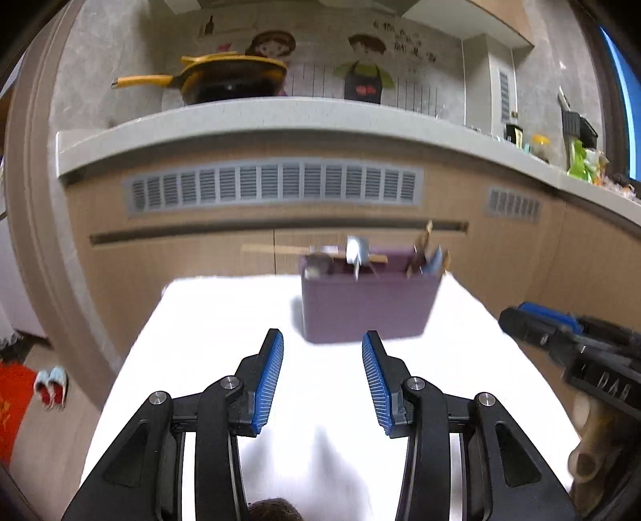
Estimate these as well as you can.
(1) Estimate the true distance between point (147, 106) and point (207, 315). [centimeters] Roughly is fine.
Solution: 84 centimeters
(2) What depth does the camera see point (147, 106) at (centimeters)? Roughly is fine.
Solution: 58 centimeters
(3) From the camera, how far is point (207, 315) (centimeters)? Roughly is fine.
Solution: 36 centimeters
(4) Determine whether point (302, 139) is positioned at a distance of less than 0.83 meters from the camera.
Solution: yes
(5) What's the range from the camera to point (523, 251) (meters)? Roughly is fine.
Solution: 0.57 meters
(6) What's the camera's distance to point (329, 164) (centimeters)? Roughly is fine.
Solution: 40 centimeters
